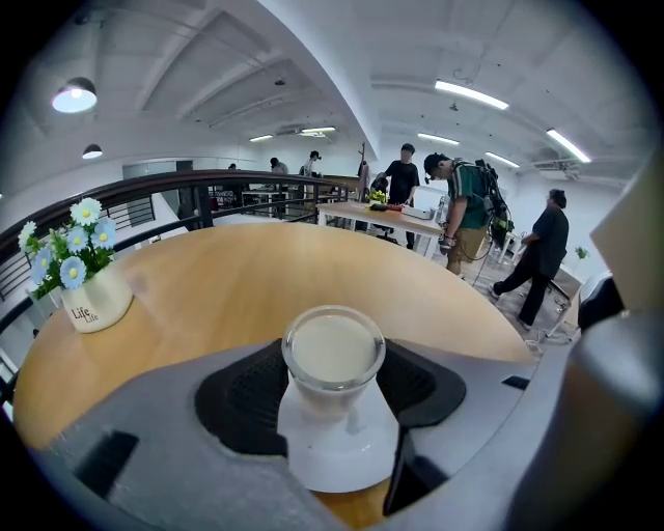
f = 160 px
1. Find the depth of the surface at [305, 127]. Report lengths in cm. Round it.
About 455 cm.
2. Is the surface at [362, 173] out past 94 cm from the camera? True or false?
True.
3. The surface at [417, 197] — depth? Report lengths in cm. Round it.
About 515 cm.
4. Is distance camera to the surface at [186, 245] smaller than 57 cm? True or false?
True.
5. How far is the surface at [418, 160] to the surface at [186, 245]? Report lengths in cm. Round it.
About 643 cm.
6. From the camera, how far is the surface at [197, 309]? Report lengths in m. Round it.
About 0.18 m.
